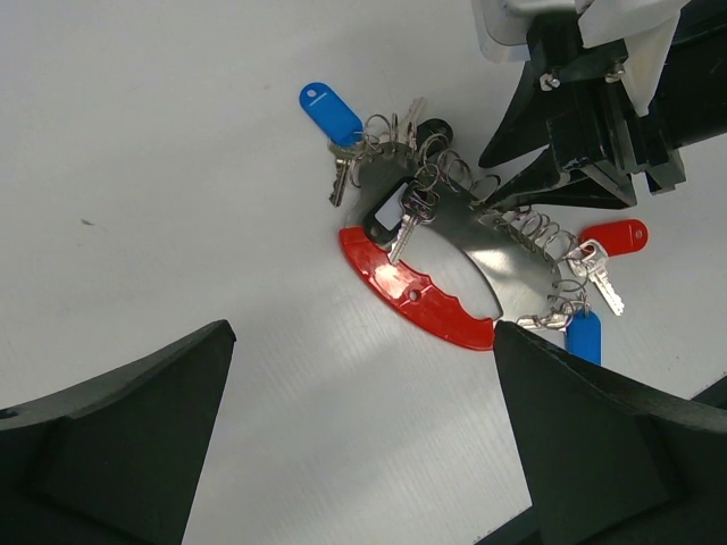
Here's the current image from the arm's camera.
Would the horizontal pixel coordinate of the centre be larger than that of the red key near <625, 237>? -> No
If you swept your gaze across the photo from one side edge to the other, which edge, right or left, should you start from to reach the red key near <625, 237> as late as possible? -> Left
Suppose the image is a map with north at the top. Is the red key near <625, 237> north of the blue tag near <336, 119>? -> No
